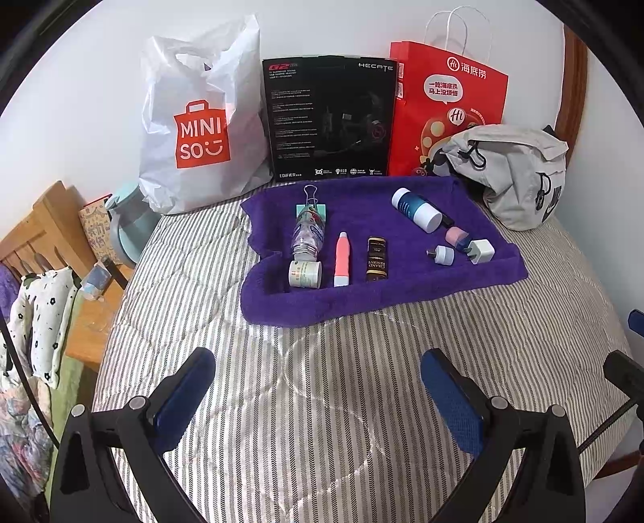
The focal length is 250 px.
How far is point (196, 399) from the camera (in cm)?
8.3
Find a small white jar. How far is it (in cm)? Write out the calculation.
Pixel: (304, 274)
Edges: (288, 272), (321, 275)
Size in the image = √((321 − 288)² + (275 − 272)²) = 33 px
Physical size ≈ 3.4 cm
Distance from the camera = focal length × physical size / size in the image = 250 × 3.4 / 33 = 25.8 cm
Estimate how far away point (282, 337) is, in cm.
24.2
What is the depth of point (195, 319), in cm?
25.9
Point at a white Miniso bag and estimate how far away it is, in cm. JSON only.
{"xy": [193, 133], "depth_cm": 27.6}
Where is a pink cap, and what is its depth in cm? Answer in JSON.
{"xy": [455, 234], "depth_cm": 30.1}
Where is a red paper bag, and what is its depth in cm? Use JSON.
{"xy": [447, 108], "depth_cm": 29.8}
